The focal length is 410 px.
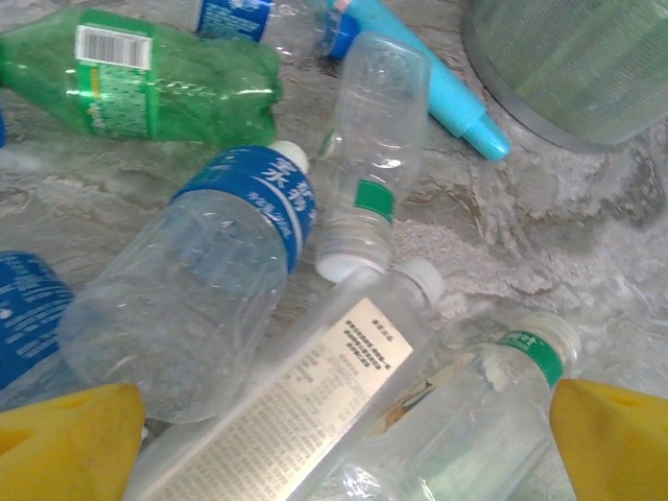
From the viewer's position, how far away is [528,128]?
1.226ft

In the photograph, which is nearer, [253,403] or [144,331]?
[144,331]

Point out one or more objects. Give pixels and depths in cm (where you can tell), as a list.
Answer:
- green neck band (535,356)
- beige label (314,408): 16.3 cm

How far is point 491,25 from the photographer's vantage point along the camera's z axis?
356mm

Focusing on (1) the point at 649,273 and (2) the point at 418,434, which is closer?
(2) the point at 418,434

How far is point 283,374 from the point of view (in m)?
0.164

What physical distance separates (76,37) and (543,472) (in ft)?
1.124

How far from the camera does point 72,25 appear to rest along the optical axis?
0.190 m

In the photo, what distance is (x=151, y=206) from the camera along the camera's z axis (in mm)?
232

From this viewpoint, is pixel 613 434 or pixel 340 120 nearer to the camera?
pixel 613 434

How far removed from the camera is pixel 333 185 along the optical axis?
23.4cm

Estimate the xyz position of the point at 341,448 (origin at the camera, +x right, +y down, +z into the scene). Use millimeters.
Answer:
(1, 80, 165)

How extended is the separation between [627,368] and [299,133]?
29.5cm

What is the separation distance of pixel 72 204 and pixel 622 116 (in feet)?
1.342

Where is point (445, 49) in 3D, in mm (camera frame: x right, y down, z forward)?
(99, -188, 379)

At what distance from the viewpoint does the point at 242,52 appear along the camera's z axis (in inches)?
8.66

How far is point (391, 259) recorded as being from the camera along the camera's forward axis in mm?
271

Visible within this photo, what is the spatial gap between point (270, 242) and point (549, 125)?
1.009ft
